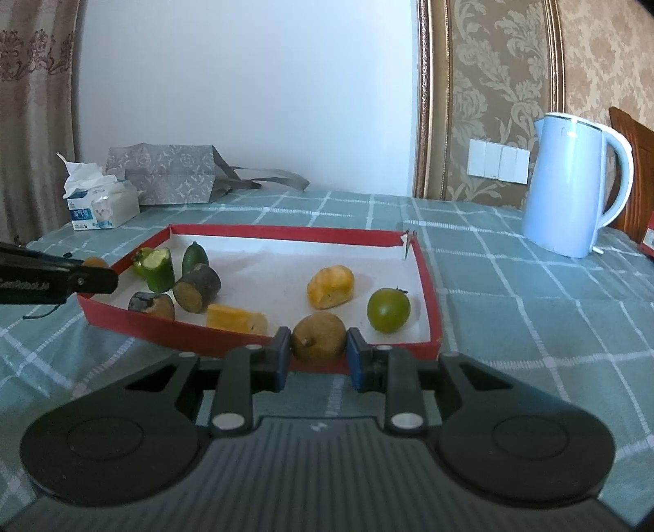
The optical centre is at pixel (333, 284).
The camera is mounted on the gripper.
### What are the camera-frame x, y, z coordinates of the kettle, in centimeters? The axes are x right, y up, z backward.
[40.1, 6.9, -37.5]

